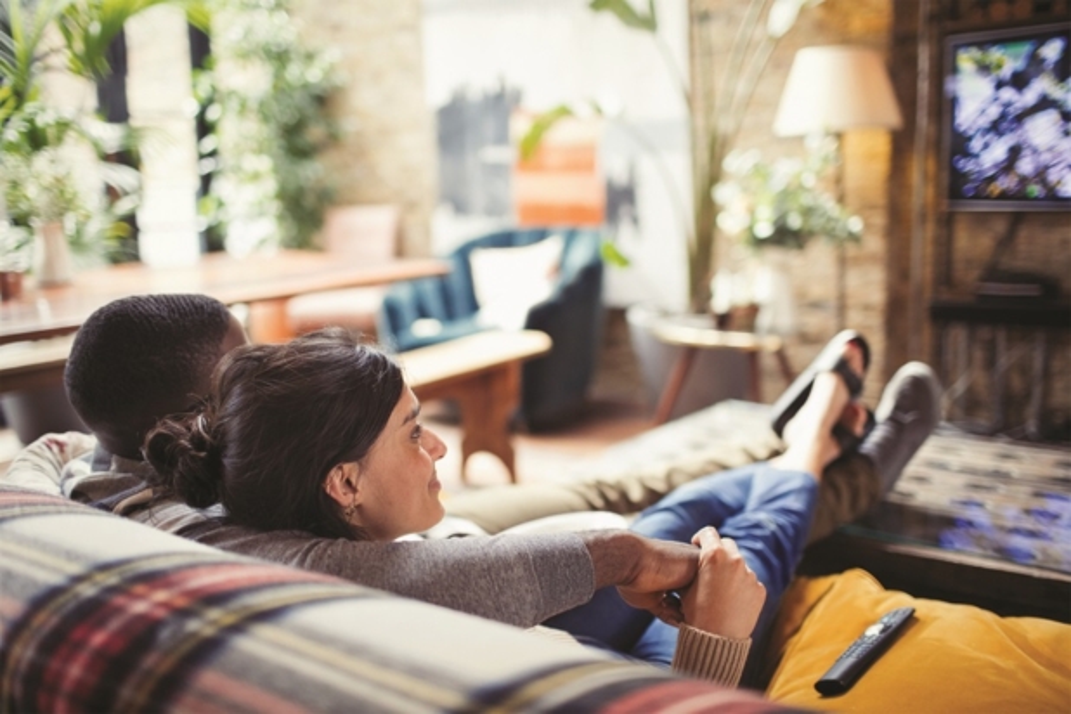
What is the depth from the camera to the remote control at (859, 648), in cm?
146.7
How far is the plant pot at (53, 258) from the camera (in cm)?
368.8
